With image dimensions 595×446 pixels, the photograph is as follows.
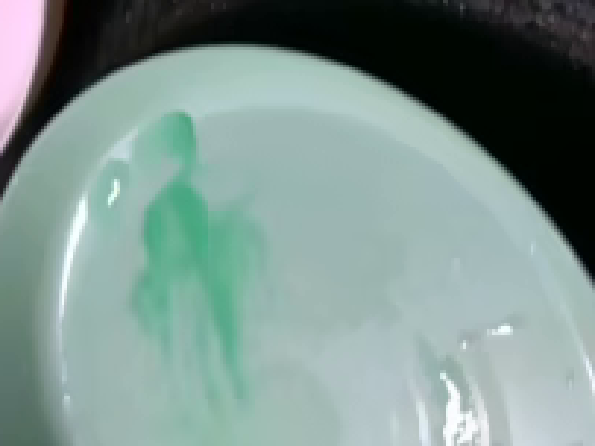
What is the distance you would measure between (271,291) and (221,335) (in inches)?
0.82

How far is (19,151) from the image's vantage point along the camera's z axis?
26.2 centimetres

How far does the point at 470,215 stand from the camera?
19.9cm

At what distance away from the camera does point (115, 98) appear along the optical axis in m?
0.226

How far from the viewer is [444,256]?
0.207 metres

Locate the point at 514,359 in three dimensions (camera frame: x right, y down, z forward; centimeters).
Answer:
(4.6, 2.9, 20.6)

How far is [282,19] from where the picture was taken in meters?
0.217

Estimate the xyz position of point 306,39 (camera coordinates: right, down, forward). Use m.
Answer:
(0.002, -0.042, 0.216)

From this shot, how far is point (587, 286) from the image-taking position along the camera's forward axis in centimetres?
18.0

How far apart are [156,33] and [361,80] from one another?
0.065 m

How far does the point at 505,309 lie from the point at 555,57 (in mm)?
54

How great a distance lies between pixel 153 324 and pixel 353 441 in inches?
2.39

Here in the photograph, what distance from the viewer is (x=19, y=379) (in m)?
0.272

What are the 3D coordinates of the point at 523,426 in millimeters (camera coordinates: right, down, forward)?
(49, 44, 210)

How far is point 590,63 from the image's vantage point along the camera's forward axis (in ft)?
0.621

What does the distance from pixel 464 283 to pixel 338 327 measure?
35 mm

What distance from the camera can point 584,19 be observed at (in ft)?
0.613

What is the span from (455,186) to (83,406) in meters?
0.135
